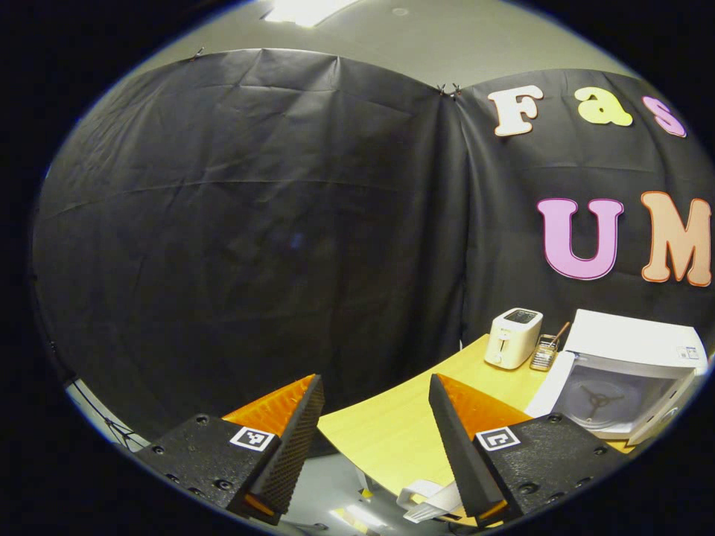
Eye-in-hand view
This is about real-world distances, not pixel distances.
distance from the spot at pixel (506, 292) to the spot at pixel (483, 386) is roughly 45.9 centimeters
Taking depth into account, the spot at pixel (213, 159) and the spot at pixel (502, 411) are 71.2 centimeters apart.
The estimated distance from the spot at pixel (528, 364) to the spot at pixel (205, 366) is 96.0 centimeters.
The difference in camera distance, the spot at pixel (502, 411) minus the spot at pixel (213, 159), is -39.2 centimeters.
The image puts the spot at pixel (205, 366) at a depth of 50.1 centimeters.
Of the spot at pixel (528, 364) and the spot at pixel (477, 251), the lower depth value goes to the spot at pixel (528, 364).
